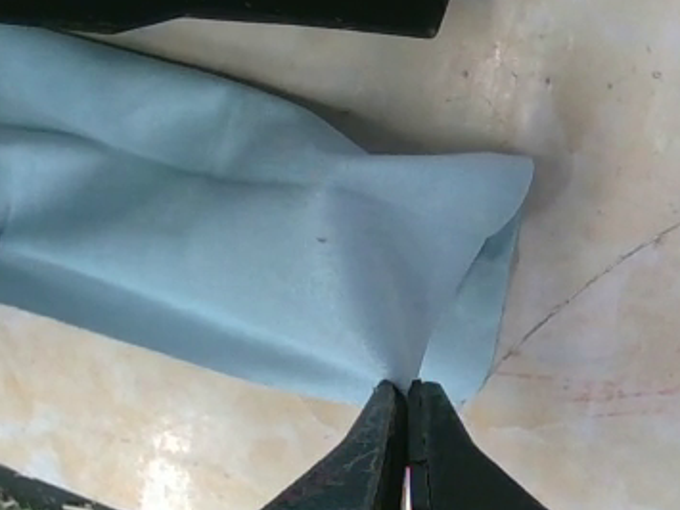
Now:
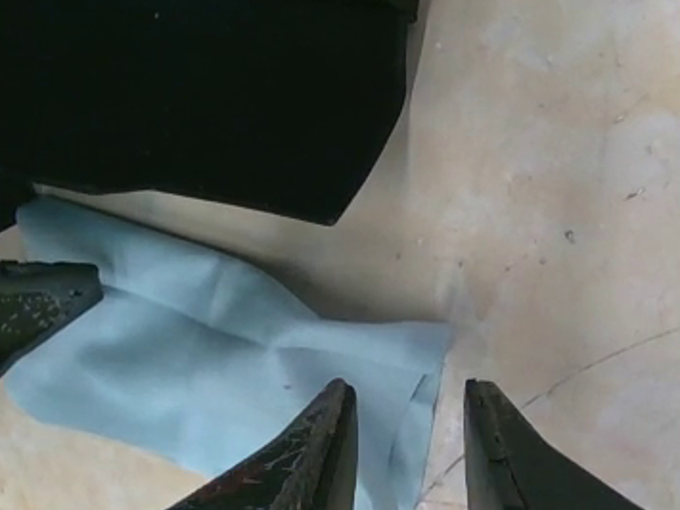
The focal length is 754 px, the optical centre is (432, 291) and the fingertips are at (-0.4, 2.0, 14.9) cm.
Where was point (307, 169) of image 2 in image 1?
out of view
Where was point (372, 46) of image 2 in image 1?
out of view
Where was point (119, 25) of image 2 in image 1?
out of view
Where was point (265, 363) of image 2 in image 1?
[291, 215]
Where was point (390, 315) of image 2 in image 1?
[453, 148]
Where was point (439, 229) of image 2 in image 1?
[521, 36]
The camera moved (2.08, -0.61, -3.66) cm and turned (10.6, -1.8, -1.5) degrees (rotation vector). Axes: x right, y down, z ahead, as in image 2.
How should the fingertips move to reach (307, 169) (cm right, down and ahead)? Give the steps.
Same point in image 1: out of view, so can't triangulate
Estimated depth ≈ 17.3 cm
Right of the camera = (x − centre x) × depth ÷ focal length = (307 − 432) × 17.3 ÷ 754 = -2.9 cm
Down from the camera = (y − centre y) × depth ÷ focal length = (169 − 291) × 17.3 ÷ 754 = -2.8 cm
Offset = (right, down, depth) − fingertips = (-2.9, -2.8, 17.3) − (-0.4, 2.0, 14.9) = (-2.5, -4.8, 2.4) cm
Is that point where the fingertips would close? no
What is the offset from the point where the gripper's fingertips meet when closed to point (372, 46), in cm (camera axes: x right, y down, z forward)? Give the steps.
Same point in image 1: out of view, so can't triangulate
Estimated depth ≈ 17.8 cm
Right of the camera = (x − centre x) × depth ÷ focal length = (372 − 432) × 17.8 ÷ 754 = -1.4 cm
Down from the camera = (y − centre y) × depth ÷ focal length = (46 − 291) × 17.8 ÷ 754 = -5.8 cm
Offset = (right, down, depth) − fingertips = (-1.4, -5.8, 17.8) − (-0.4, 2.0, 14.9) = (-1.0, -7.8, 2.9) cm
Is that point where the fingertips would close? no
